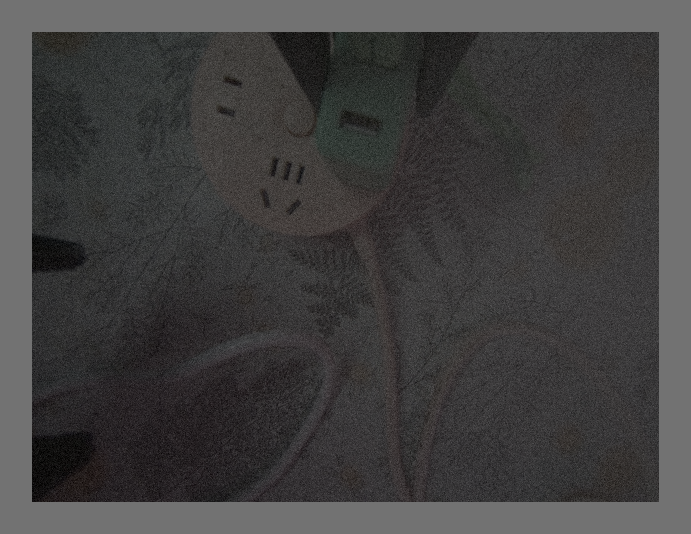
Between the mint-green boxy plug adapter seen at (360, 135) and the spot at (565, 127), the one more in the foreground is the mint-green boxy plug adapter seen at (360, 135).
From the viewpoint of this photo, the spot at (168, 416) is 17.3cm away.
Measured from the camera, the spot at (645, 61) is 12.4cm away.
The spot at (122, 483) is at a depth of 18.0cm.
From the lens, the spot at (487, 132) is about 13.7cm away.
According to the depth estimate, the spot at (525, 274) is 14.2cm from the camera.
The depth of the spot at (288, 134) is 10.9cm.
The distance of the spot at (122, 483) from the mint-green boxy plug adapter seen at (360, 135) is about 23.6cm.
